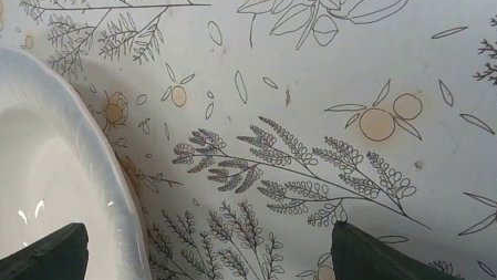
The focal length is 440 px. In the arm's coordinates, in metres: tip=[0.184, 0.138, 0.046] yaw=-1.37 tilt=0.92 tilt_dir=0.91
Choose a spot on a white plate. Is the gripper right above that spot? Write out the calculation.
White plate: pixel (33, 168)
Where the gripper would land: (266, 209)
Error right in the picture ≈ -0.169 m
Error up in the picture ≈ -0.004 m
Picture right, in the arm's axes = (cos(yaw), sin(yaw)) = (cos(-1.37), sin(-1.37)) = (0.199, -0.980)
Picture up, in the arm's axes = (-sin(yaw), cos(yaw)) = (0.980, 0.199)
Move = error right × picture right + error up × picture up = -0.169 × (0.199, -0.980) + (-0.004) × (0.980, 0.199) = (-0.038, 0.165) m
Target = tip + move = (0.184, 0.138) + (-0.038, 0.165) = (0.146, 0.303) m
Distance to move = √((-0.038)² + 0.165²) = 0.169 m
Lined up (within 0.02 m)? 0.169 ≥ 0.02, so no
